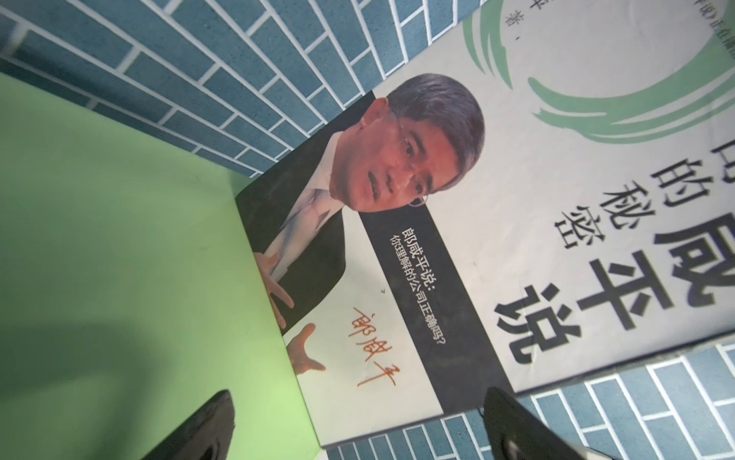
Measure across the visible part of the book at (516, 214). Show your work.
Real size ≈ 17.6 cm
Opposite edges: (463, 22), (563, 382)
Size in pixels = sqrt((563 - 463)^2 + (382 - 22)^2) = 374 px
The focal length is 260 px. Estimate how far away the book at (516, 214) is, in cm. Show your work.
Depth = focal length * real size / size in pixels = 260 * 17.6 / 374 = 12.2 cm
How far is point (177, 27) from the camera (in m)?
0.259
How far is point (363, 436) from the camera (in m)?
0.149
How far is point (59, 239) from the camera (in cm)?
9.4
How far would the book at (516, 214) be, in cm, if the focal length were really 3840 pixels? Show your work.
Depth = focal length * real size / size in pixels = 3840 * 17.6 / 374 = 180.7 cm
